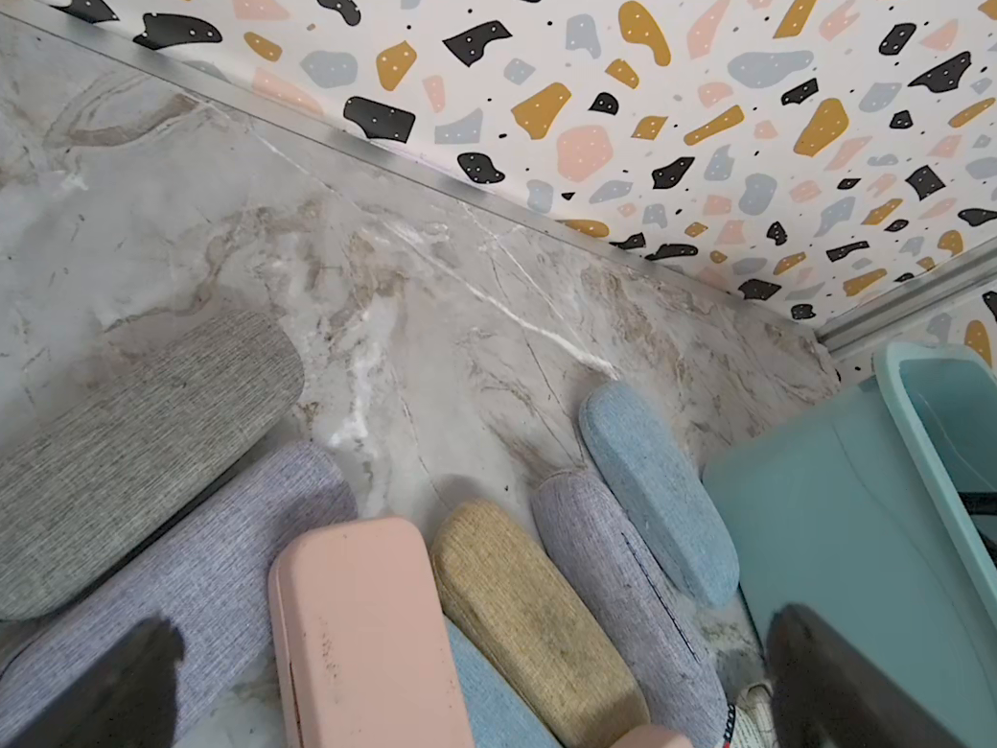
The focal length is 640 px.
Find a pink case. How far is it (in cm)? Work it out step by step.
Location: (375, 713)
Edge pixels: (281, 697), (455, 671)
Size in the image = √((455 − 281)² + (697 − 671)²) = 176 px
True size ≈ 7.2 cm
Depth = focal length × true size ÷ size in the image = 640 × 7.2 ÷ 176 = 26.2 cm
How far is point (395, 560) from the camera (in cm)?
28.7
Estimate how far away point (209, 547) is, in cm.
26.5
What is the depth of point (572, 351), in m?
0.51
